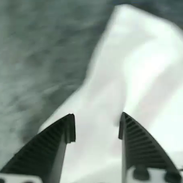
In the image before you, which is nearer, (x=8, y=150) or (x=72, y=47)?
(x=72, y=47)

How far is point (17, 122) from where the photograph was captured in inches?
6.84

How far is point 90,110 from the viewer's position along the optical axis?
15.3cm

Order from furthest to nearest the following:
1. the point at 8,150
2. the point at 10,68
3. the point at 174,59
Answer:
the point at 8,150
the point at 10,68
the point at 174,59

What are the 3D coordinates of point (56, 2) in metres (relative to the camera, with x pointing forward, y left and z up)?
(0.145, 0.028, 0.071)

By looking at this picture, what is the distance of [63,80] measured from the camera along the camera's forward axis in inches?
6.39

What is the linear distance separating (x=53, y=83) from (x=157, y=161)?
0.357 ft

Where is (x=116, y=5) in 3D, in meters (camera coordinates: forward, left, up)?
(0.145, -0.020, 0.068)

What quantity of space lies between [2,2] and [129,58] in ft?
0.368

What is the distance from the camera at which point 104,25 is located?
14.9cm

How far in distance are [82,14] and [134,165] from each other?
0.118 m

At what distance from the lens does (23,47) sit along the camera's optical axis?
155 millimetres

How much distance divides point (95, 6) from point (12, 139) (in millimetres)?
145

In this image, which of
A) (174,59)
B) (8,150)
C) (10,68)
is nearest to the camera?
(174,59)

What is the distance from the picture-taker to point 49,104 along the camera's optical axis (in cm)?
16.9

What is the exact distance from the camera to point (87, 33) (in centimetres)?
15.1

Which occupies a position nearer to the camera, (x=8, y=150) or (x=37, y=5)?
(x=37, y=5)

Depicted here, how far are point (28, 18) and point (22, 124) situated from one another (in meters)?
0.096

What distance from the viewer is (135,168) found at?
7.6cm

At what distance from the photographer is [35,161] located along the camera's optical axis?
0.284ft

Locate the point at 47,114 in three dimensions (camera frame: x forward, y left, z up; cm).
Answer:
(17.1, 4.2, -2.2)

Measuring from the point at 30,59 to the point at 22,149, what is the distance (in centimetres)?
8.8

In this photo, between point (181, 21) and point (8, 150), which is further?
point (8, 150)
